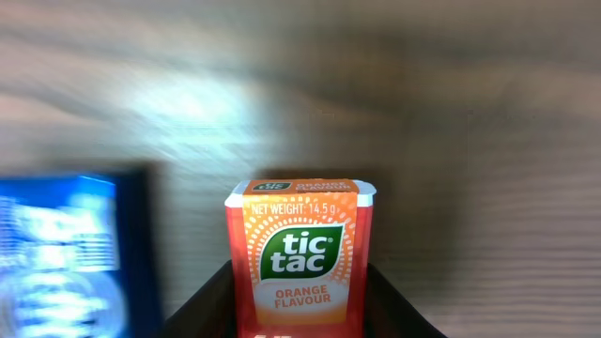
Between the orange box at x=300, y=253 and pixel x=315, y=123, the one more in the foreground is the orange box at x=300, y=253.
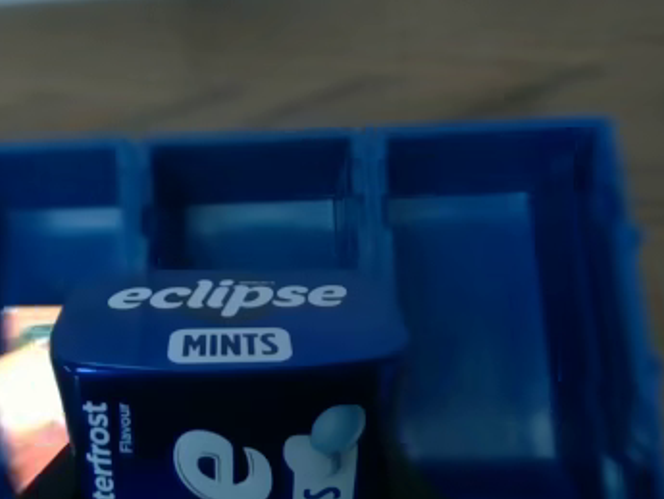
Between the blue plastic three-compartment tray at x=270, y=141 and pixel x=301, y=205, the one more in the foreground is the blue plastic three-compartment tray at x=270, y=141.
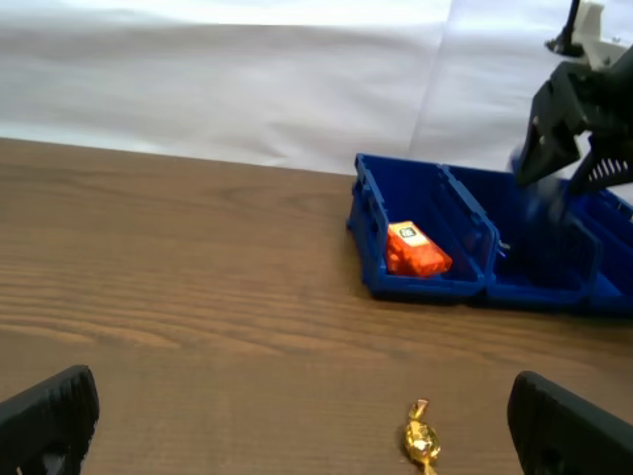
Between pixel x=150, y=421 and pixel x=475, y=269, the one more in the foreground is pixel x=150, y=421.
